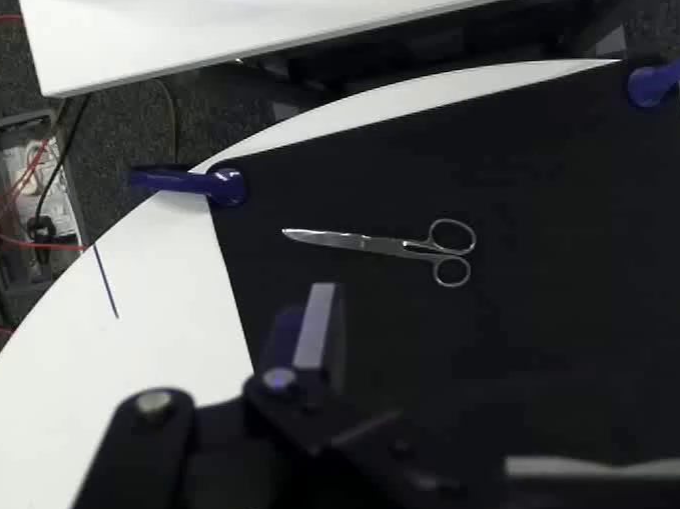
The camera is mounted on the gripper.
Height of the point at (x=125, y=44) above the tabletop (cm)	3.4
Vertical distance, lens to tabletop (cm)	53.2
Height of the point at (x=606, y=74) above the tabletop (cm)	0.0
